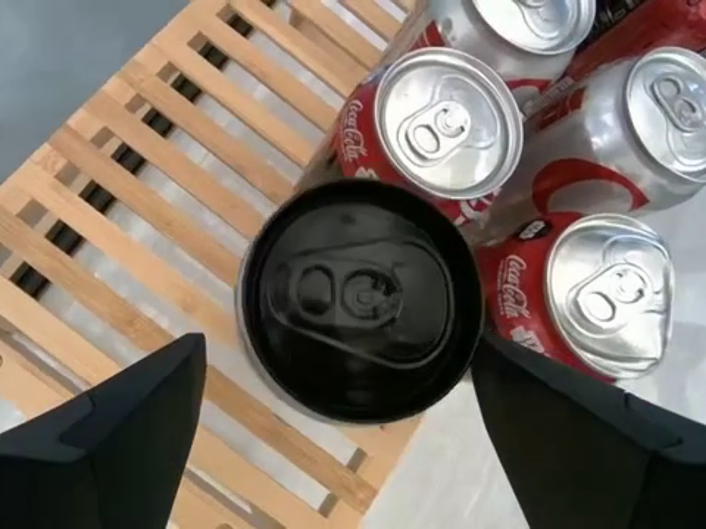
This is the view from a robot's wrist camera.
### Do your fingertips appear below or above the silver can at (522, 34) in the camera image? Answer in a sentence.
The fingertips appear below the silver can at (522, 34) in the camera image.

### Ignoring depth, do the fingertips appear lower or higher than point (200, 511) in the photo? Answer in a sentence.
The fingertips are higher in the photo.

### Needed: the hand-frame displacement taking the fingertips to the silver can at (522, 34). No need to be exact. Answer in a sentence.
That's 0.07 m right, 0.08 m up and 0.09 m forward.

